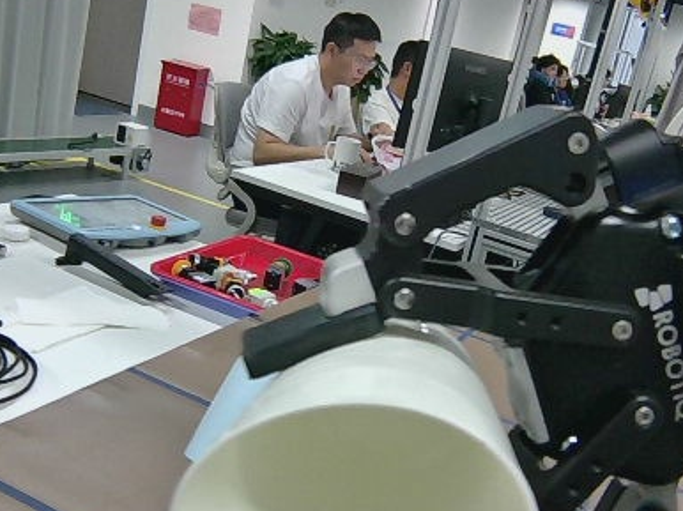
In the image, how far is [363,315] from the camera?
8.75 inches

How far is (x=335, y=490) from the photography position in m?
0.196

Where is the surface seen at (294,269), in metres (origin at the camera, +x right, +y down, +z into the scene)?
(-0.084, 0.025, 1.468)

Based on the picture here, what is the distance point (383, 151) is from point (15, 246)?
55.79 inches

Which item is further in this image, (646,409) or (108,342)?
(108,342)

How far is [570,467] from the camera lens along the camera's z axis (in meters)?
0.240

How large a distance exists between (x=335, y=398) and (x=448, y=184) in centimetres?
6.8

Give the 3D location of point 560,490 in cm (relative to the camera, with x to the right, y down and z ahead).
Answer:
(6.5, 7.0, 24.2)

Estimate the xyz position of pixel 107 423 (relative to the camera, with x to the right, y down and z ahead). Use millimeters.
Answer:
(-220, 158, 778)

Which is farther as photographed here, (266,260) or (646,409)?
(266,260)

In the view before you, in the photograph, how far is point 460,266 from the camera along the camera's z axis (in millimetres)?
236

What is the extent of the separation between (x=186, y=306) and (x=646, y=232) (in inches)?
43.24

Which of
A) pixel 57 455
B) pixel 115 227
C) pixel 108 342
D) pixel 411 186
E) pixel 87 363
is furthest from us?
pixel 115 227

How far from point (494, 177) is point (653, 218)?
4.8 centimetres

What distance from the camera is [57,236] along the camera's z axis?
4.661 ft

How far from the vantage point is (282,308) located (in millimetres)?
1138

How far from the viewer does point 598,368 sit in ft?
0.771

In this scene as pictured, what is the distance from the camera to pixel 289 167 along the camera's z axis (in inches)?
101.81

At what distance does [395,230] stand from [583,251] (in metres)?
0.055

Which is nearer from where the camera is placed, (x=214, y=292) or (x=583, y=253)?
(x=583, y=253)

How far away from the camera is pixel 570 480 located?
0.241 meters

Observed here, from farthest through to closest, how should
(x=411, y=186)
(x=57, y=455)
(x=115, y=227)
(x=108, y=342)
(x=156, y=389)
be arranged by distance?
(x=115, y=227)
(x=108, y=342)
(x=156, y=389)
(x=57, y=455)
(x=411, y=186)

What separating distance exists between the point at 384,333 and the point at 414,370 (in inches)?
1.16
